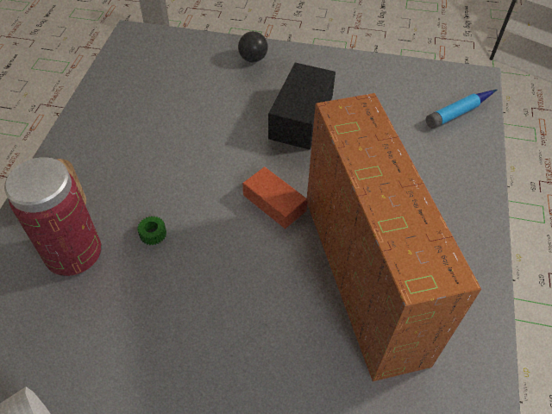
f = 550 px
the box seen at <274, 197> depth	62.4 cm
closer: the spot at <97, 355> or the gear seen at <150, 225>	the spot at <97, 355>
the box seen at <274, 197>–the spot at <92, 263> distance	21.1 cm
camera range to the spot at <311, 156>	58.4 cm
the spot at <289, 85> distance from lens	70.6 cm
